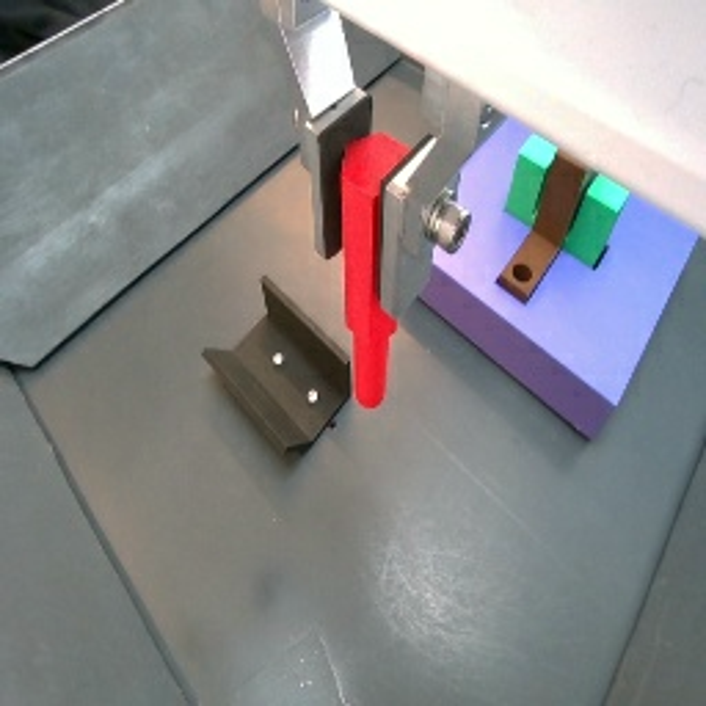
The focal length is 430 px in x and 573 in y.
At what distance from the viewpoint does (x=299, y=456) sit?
40.6cm

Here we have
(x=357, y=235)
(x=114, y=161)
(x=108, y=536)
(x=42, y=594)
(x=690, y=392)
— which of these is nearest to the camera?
(x=357, y=235)

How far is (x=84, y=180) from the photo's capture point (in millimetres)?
481

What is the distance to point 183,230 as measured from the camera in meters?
0.532

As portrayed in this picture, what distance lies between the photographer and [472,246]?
1.451ft

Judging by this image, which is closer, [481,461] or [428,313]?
[481,461]

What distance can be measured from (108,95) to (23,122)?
89mm

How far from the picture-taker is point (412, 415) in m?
0.421

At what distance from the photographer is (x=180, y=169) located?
531mm

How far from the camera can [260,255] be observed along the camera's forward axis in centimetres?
52.3

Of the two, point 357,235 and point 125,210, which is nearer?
point 357,235

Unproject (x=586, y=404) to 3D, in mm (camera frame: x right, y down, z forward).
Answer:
(213, 34, 378)

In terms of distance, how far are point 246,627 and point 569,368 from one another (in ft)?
1.041

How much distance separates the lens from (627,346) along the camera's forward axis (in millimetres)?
382

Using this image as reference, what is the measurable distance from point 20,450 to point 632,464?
0.558 metres

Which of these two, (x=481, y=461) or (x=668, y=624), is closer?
(x=668, y=624)

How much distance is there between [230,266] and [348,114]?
0.413m

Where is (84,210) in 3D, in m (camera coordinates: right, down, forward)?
(-0.294, -0.120, 0.481)

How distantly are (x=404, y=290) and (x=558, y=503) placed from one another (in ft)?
1.028

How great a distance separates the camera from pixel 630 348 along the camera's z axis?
381 mm

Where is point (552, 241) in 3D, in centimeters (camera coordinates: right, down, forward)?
(20.5, -8.3, 42.2)

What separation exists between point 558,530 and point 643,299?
0.613 ft

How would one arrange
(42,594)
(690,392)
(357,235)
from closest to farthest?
(357,235)
(42,594)
(690,392)
